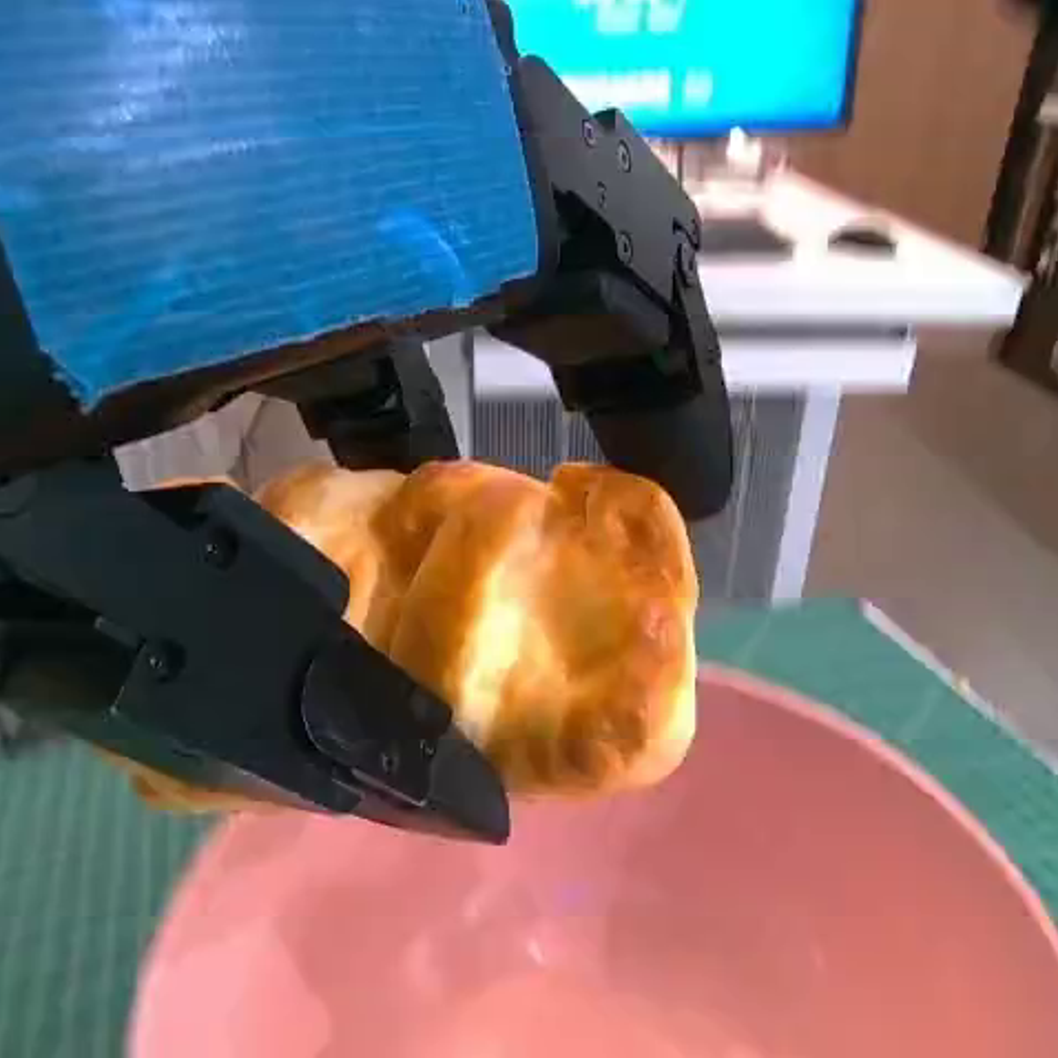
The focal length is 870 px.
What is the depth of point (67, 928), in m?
0.288
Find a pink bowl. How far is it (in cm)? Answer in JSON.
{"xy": [795, 901], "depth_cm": 24.9}
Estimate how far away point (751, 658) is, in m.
0.446
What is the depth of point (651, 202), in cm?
11.6
